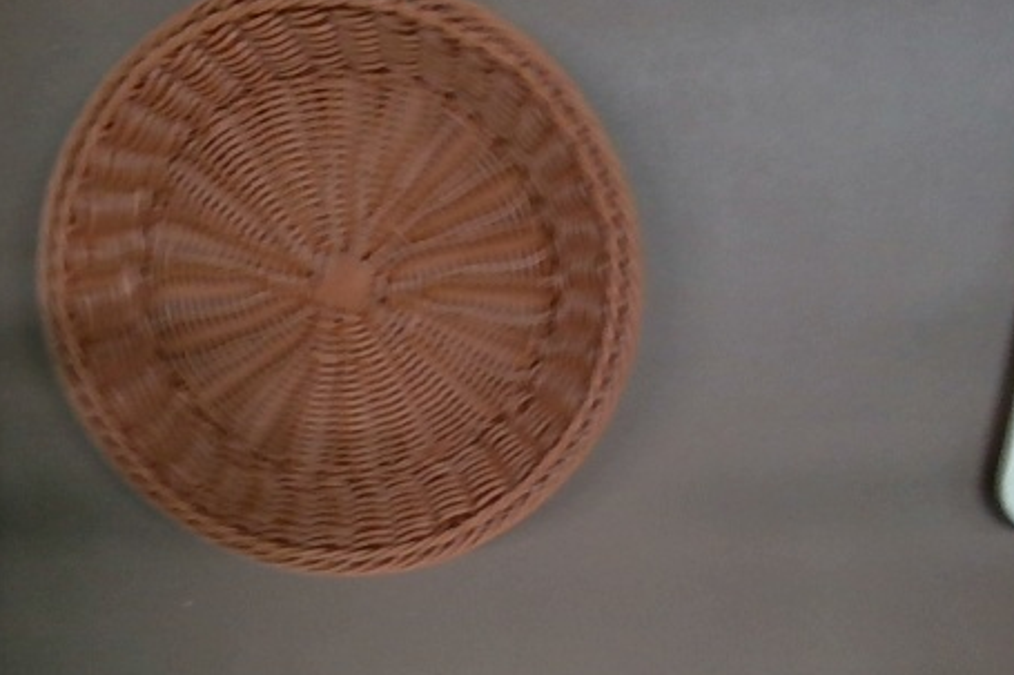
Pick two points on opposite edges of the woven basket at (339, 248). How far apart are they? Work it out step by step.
Actual size ≈ 29.0 cm
Opposite edges: (41, 272), (638, 272)
Size in the image = 638 - 41 = 597 px
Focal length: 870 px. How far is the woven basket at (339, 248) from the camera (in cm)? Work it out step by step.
Depth = focal length · actual size / size in the image = 870 · 29.0 / 597 = 42.3 cm
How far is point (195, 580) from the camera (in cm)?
51.2
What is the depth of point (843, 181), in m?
0.462
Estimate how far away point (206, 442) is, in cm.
47.1
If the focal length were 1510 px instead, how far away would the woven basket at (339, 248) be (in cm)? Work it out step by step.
Depth = focal length · actual size / size in the image = 1510 · 29.0 / 597 = 73.4 cm
